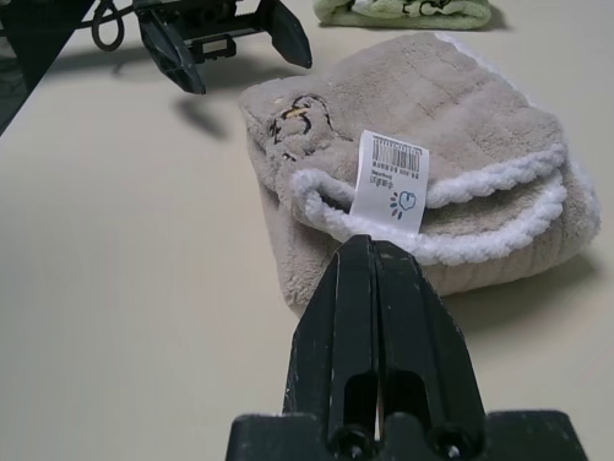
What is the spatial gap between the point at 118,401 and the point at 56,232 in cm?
9.6

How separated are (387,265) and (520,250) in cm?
7.9

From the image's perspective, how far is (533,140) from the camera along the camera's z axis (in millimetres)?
175

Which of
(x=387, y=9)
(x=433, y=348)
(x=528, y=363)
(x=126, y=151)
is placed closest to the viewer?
(x=433, y=348)

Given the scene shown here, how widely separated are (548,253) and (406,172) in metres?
0.06

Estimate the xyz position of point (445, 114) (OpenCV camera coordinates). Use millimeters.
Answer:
(57, -47, 194)

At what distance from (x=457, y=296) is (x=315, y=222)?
68mm

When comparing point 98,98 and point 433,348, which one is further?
point 98,98

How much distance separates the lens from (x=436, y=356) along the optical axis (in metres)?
0.08

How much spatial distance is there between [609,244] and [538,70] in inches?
7.95

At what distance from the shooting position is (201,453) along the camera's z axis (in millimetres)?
141

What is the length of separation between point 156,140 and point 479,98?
0.18 meters

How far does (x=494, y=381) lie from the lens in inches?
6.19

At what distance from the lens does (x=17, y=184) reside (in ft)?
0.80

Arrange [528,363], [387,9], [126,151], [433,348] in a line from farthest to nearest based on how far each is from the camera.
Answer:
[387,9], [126,151], [528,363], [433,348]

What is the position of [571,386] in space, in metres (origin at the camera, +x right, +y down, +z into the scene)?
(0.087, 0.051, 0.156)

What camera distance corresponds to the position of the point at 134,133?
0.28 m

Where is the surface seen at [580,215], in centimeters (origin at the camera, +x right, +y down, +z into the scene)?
(10.0, -0.5, 17.2)

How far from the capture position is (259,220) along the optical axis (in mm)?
221

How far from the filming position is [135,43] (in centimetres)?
39.6

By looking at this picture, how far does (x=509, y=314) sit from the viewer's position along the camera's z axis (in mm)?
178

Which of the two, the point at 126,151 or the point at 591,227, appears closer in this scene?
the point at 591,227

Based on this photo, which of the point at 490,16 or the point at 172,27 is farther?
the point at 490,16
